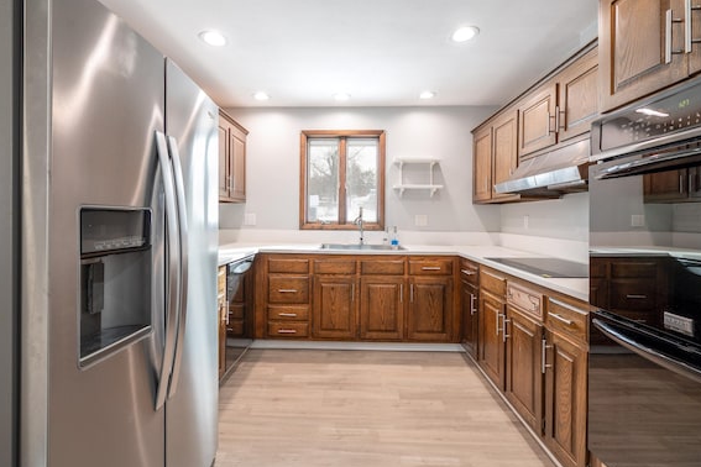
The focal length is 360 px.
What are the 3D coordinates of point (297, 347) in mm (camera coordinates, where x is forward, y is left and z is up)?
(3440, 507, -1074)

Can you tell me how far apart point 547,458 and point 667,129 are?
5.51 feet

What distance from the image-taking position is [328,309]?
3.38m

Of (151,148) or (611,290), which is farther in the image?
(611,290)

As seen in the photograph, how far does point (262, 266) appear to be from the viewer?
11.0 ft

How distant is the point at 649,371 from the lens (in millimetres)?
1203

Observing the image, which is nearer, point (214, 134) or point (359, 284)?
point (214, 134)

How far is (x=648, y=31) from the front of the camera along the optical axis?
1.28 m

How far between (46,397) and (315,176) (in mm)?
3435

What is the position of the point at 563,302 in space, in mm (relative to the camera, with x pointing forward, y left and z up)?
(1746, -1001, -321)

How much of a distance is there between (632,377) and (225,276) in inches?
86.9

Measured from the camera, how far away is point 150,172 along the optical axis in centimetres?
109

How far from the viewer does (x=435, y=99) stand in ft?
12.2

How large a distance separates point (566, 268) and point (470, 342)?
3.76 ft

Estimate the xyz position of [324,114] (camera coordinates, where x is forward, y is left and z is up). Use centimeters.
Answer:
(398, 29, 134)

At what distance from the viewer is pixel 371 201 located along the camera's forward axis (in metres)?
4.04

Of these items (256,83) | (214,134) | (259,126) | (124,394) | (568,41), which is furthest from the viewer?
(259,126)

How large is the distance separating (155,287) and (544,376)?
1882 millimetres

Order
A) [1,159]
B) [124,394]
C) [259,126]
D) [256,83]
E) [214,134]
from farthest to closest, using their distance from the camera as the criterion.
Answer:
[259,126] → [256,83] → [214,134] → [124,394] → [1,159]

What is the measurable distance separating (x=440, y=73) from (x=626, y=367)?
2.52 meters

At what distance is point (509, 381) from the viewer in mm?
2350

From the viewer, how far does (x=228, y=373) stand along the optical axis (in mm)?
2773

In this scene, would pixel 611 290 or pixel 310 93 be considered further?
pixel 310 93
